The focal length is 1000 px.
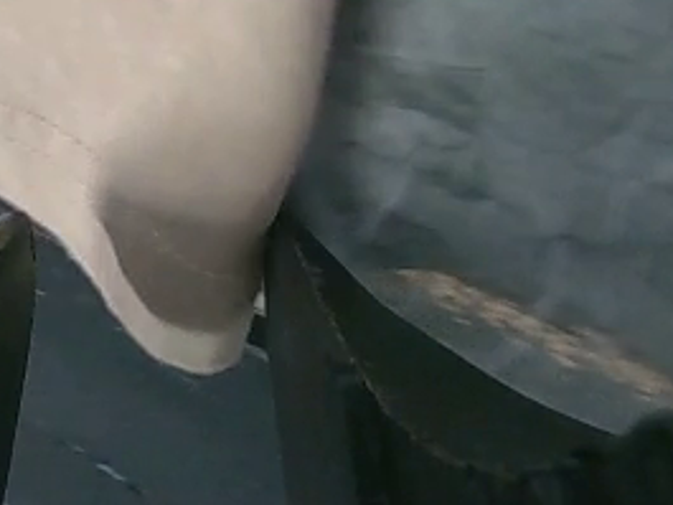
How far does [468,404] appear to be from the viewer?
0.085 meters

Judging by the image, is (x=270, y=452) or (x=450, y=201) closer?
(x=450, y=201)

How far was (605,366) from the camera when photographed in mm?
137

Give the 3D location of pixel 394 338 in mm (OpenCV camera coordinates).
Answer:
(5, 8, 101)

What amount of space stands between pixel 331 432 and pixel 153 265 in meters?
0.071

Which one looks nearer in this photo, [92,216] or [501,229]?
[501,229]

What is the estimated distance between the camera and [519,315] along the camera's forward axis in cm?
13.9

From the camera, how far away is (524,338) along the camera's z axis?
0.141 metres

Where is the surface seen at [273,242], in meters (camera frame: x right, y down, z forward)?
(-0.010, -0.002, 0.148)

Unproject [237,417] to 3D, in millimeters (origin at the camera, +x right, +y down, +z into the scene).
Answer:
(-18, 30, 186)

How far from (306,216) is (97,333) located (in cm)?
6.7

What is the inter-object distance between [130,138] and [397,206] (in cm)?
4.0

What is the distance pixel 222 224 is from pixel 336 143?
2.0 cm

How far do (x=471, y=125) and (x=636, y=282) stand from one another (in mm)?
27

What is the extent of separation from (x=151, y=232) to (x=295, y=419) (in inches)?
1.81

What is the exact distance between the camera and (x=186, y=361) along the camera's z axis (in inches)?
6.45

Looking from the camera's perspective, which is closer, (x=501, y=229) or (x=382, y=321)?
(x=382, y=321)

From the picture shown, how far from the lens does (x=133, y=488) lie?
8.86 inches

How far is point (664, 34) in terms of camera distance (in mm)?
104

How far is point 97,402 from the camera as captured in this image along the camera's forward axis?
211 mm

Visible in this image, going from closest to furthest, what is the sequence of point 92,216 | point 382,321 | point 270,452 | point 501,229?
1. point 382,321
2. point 501,229
3. point 92,216
4. point 270,452

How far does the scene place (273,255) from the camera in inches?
5.78

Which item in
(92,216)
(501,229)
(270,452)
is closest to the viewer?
(501,229)
